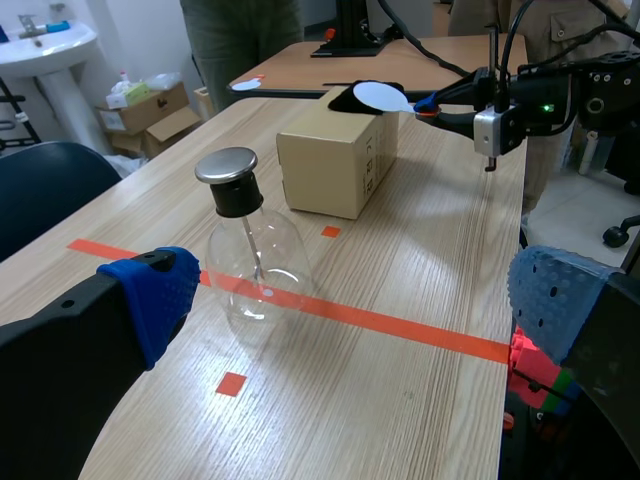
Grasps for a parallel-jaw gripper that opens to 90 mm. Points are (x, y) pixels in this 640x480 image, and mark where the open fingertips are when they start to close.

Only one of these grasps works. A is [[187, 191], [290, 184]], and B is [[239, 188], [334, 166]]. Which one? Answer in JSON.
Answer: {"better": "A", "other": "finger_hits_object"}

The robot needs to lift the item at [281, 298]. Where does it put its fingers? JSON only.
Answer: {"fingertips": [[192, 203], [275, 195]]}

